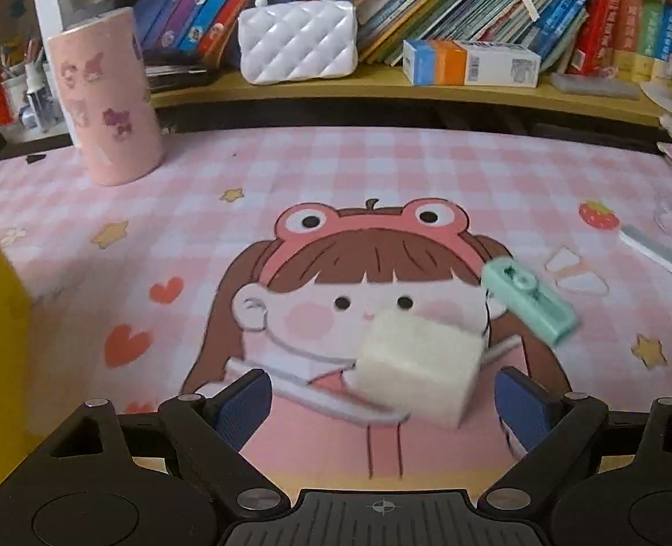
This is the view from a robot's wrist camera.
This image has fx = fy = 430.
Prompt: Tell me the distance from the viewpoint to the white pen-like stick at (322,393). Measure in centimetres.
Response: 21.5 centimetres

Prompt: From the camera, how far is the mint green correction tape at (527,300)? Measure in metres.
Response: 0.229 metres

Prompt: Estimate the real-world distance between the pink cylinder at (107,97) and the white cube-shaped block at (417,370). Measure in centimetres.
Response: 35.2 centimetres

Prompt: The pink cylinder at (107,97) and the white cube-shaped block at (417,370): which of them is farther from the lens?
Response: The pink cylinder

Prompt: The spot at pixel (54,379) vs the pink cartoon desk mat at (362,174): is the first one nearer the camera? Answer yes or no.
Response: Yes

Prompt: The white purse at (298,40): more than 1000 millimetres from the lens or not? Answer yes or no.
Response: No

